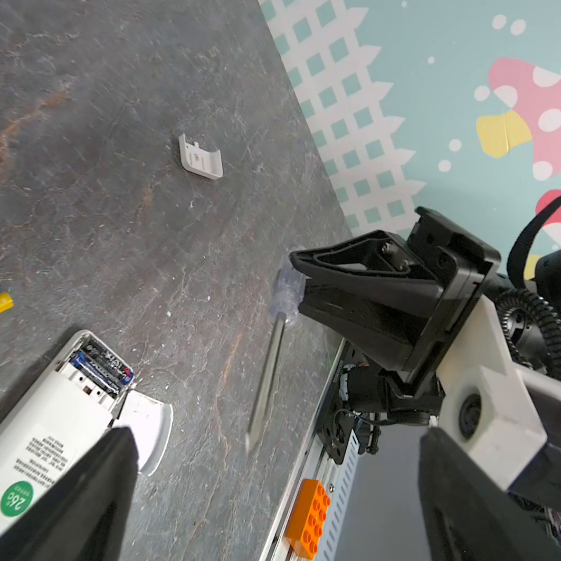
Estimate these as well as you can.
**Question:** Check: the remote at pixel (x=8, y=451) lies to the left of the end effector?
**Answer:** yes

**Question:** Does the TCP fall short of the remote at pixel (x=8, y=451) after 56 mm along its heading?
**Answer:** yes

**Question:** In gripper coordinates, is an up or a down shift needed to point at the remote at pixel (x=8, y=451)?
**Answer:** down

